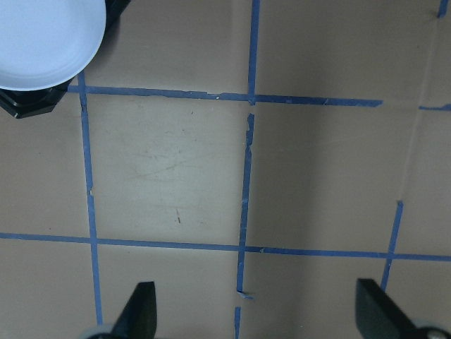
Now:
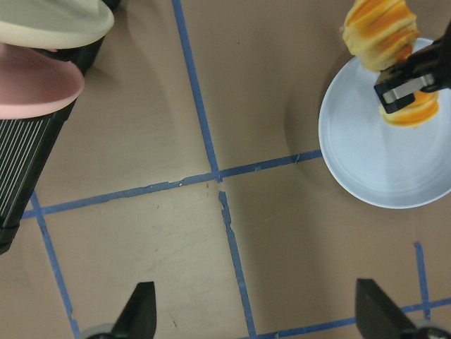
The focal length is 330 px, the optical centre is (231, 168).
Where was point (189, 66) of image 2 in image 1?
out of view
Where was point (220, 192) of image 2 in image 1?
[250, 114]
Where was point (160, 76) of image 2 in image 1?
out of view
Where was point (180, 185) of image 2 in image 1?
[217, 98]
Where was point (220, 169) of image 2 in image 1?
[256, 93]
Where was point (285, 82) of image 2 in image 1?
[336, 29]
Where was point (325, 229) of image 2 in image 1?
[329, 170]
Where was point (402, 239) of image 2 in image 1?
[389, 195]
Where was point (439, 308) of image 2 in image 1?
[400, 261]
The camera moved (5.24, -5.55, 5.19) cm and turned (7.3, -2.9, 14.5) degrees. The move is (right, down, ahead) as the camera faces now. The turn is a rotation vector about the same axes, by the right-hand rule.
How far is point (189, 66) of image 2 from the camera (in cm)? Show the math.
In image 1: out of view, so can't triangulate
Estimated depth ≈ 39.5 cm
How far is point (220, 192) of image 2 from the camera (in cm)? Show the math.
In image 1: (250, 114)
Lens distortion: small
Corrected for the turn = (250, 114) rotated by (-7.3, 2.9, -14.5) degrees = (258, 151)
Disparity in y = 151 − 192 = -41 px
Pixels from centre = 151 − 168 = -17 px
Depth = (focal length × move down − pixels from centre × move ahead) ÷ disparity = (330 × (-5.55) − (-17) × 5.19) ÷ (-41) = (-1831.5 − (-88.23)) ÷ (-41) = -1743.27 ÷ (-41) = 42.5 cm
